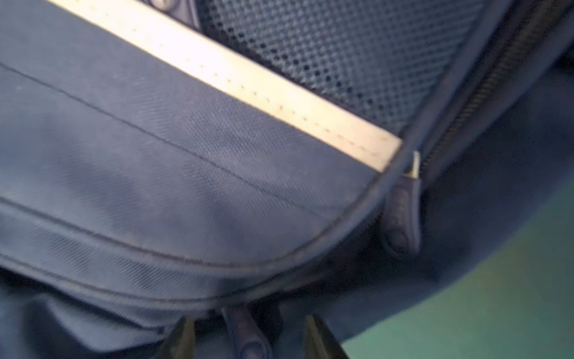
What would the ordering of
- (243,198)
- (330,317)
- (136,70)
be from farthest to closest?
1. (330,317)
2. (243,198)
3. (136,70)

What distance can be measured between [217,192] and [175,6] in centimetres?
5.1

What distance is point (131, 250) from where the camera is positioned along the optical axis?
9.2cm

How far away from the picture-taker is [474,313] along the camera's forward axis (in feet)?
0.56

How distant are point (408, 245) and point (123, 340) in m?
0.13

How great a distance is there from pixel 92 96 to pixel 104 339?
102 mm

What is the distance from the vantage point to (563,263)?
17.4 centimetres

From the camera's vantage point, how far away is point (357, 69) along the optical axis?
82 millimetres

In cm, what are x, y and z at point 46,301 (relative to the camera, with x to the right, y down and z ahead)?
(-10.4, 4.9, 10.6)

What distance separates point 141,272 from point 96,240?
0.067 ft

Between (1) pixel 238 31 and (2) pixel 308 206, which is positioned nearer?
(1) pixel 238 31

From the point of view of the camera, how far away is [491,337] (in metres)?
0.17

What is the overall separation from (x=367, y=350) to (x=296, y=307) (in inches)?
2.74

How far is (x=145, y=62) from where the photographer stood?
7.2 centimetres

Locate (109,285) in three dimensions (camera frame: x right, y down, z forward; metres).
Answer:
(-0.069, 0.038, 0.100)

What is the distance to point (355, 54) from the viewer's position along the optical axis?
3.18 inches

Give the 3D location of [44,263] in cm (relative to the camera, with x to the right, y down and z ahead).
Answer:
(-9.1, 2.9, 9.1)

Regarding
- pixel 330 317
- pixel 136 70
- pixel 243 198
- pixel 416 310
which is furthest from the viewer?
pixel 416 310

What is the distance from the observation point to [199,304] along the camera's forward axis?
0.11 metres

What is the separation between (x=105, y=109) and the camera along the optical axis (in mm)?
74

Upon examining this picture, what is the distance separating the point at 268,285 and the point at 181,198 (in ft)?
0.16

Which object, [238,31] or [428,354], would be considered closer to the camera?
[238,31]

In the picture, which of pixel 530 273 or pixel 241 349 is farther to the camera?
pixel 530 273
